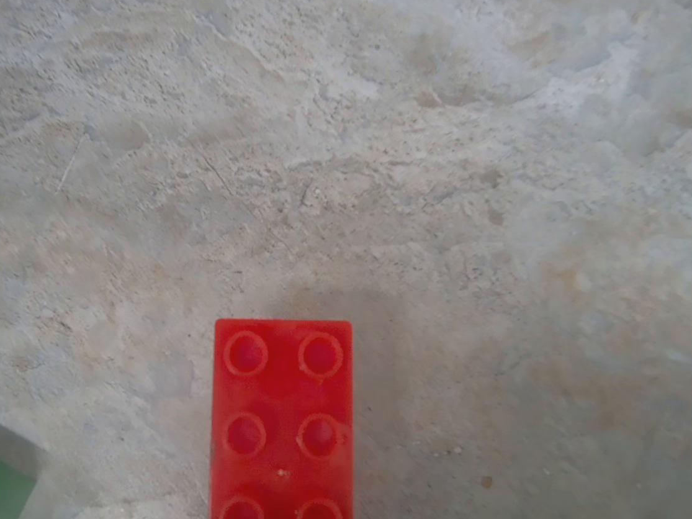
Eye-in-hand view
Along the camera's viewing axis, pixel x=4, y=233 is 5.2 in out.
The 3D distance between pixel x=378, y=280 and pixel x=4, y=233 comes to 5.2 in.
Pixel x=79, y=349 is at a depth of 5.0 in.
Of pixel x=378, y=280 and pixel x=232, y=464, nearest the camera position is pixel x=232, y=464.
Along the camera's viewing axis, pixel x=373, y=154 is 6.2 in out.
